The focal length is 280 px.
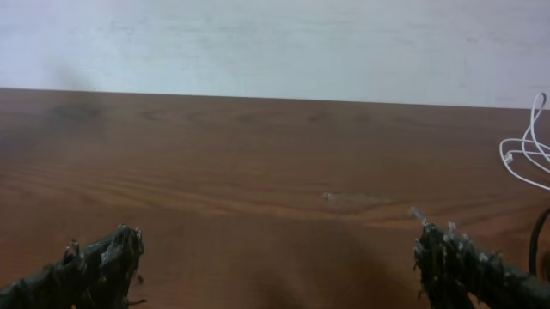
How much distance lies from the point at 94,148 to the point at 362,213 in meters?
0.42

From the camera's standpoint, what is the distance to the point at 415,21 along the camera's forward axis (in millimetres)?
502

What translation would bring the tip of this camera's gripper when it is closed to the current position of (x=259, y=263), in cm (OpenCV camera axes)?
(-1.2, 7.2, 17.3)

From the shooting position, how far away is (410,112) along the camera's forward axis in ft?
1.76

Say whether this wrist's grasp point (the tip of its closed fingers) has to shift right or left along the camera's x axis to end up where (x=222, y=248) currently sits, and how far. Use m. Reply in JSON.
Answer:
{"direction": "left", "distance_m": 0.051}

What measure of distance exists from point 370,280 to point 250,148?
25.5 cm

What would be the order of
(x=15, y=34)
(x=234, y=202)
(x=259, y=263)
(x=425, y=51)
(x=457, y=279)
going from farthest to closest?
1. (x=15, y=34)
2. (x=425, y=51)
3. (x=234, y=202)
4. (x=259, y=263)
5. (x=457, y=279)

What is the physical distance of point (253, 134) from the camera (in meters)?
0.47

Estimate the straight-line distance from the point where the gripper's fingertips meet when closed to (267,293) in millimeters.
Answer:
173

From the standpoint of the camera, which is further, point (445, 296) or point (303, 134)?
point (303, 134)

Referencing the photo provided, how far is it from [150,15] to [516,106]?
759 mm

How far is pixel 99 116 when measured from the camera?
1.782 ft

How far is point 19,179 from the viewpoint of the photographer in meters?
0.38

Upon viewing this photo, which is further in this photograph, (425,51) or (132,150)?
(425,51)

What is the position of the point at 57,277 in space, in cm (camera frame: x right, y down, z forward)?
(-4.9, 2.8, 6.3)

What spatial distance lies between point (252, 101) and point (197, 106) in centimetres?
11.4

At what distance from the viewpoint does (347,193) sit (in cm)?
35.0

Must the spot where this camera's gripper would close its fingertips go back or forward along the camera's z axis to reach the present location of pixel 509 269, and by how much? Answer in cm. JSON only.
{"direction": "back", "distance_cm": 3.0}

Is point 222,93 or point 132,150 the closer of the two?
point 132,150

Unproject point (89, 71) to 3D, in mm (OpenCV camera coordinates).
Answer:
(-419, -188, 635)

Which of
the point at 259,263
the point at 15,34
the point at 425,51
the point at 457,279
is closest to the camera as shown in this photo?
the point at 457,279

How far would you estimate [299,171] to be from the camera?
38.8 cm

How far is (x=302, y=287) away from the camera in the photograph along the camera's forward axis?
0.25m

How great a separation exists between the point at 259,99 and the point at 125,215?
36.1cm

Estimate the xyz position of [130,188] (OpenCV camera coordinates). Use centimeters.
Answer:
(-18.6, 4.6, 36.3)

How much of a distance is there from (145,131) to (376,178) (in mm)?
387

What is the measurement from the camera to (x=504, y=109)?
1.788 ft
